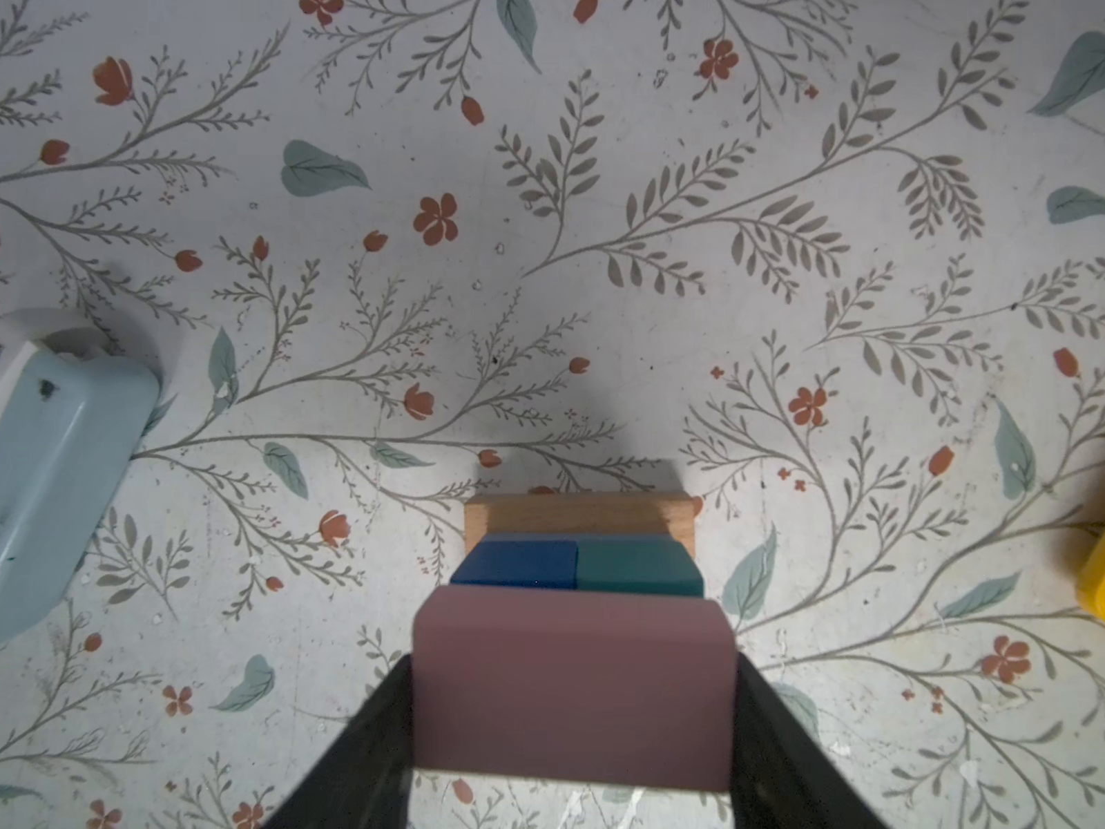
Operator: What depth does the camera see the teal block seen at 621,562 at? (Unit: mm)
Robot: 118 mm
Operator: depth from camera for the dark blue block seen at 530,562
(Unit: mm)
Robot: 119 mm
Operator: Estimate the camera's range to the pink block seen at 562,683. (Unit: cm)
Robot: 8.5 cm
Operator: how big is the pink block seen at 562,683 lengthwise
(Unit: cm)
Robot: 5.9 cm
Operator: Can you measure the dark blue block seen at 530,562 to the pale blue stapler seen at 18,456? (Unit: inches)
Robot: 6.5 in
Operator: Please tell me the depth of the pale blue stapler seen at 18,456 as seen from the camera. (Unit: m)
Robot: 0.144 m
